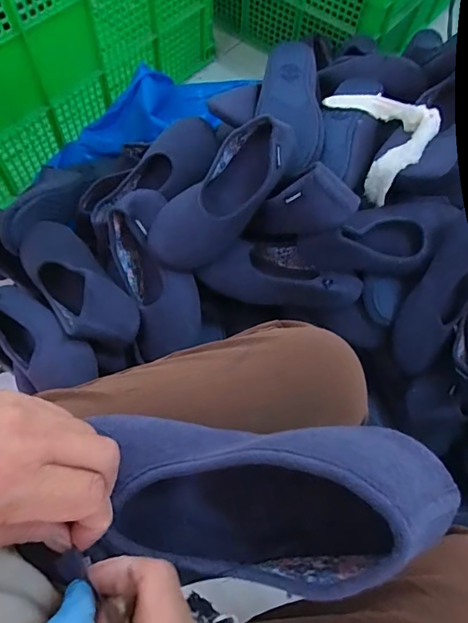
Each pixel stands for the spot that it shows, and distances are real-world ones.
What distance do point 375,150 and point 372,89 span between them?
0.310 ft

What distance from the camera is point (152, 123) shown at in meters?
0.955

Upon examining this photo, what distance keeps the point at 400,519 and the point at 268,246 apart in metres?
0.508

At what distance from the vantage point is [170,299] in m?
0.605

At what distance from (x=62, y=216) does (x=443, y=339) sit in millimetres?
612

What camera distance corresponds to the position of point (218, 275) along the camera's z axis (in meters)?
0.621

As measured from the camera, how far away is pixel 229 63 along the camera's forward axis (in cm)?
120.6

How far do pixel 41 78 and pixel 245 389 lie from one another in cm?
79.6

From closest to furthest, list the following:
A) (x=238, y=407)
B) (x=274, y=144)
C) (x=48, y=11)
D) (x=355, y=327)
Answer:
(x=238, y=407)
(x=274, y=144)
(x=355, y=327)
(x=48, y=11)

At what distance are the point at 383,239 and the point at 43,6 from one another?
687 millimetres

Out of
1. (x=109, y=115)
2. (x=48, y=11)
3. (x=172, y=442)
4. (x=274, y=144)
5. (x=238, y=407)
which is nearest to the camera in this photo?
(x=172, y=442)

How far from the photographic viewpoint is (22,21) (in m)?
0.753

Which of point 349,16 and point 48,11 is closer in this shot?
point 48,11

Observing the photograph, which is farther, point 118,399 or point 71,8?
point 71,8

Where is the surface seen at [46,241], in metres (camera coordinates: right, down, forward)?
(-0.290, -0.109, 0.701)

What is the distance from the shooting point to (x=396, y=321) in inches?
26.00

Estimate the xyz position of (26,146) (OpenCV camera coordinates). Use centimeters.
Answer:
(-45.0, -35.8, 98.0)

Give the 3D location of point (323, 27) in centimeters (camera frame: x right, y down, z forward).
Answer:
(21.2, -67.6, 107.4)

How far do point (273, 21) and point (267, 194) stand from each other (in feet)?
2.678

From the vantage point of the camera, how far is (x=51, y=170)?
2.686 ft

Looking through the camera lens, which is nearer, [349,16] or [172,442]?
[172,442]

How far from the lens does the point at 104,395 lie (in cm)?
31.8

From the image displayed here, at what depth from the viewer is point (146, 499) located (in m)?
0.263
